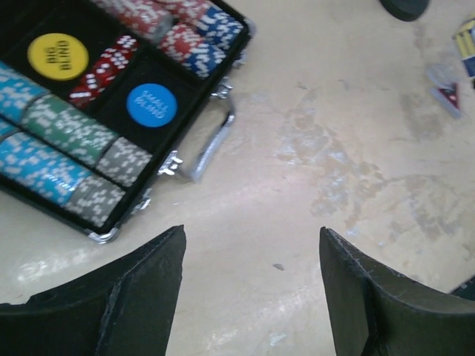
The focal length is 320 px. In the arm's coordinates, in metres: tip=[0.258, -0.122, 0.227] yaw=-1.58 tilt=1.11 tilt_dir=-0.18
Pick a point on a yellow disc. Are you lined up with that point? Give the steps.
Yellow disc: at (57, 52)
Where the gripper would land, going straight down: (194, 246)
Offset right in the picture ≈ -0.152 m
Offset up in the picture ≈ 0.189 m
Picture right, in the arm's axes = (cos(yaw), sin(yaw)) = (cos(-1.58), sin(-1.58)) = (-0.009, -1.000)
Picture up, in the arm's axes = (-sin(yaw), cos(yaw)) = (1.000, -0.009)
Move = offset right * picture right + offset up * picture up = -0.152 * (-0.009, -1.000) + 0.189 * (1.000, -0.009) = (0.190, 0.150) m
Target = tip + move = (0.258, -0.122) + (0.190, 0.150) = (0.448, 0.028) m
Length of the move = sqrt(0.190^2 + 0.150^2) = 0.242 m
Lined up (within 0.02 m)? 0.242 >= 0.02, so no
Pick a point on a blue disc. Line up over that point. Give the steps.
Blue disc: at (151, 101)
Where the gripper would land, going straight down: (194, 246)
Offset right in the picture ≈ -0.057 m
Offset up in the picture ≈ 0.151 m
Picture right, in the arm's axes = (cos(yaw), sin(yaw)) = (cos(-1.58), sin(-1.58)) = (-0.009, -1.000)
Picture up, in the arm's axes = (-sin(yaw), cos(yaw)) = (1.000, -0.009)
Move = offset right * picture right + offset up * picture up = -0.057 * (-0.009, -1.000) + 0.151 * (1.000, -0.009) = (0.152, 0.056) m
Target = tip + move = (0.258, -0.122) + (0.152, 0.056) = (0.410, -0.066) m
Length of the move = sqrt(0.152^2 + 0.056^2) = 0.162 m
Lined up to begin with (within 0.02 m)? 0.162 >= 0.02, so no
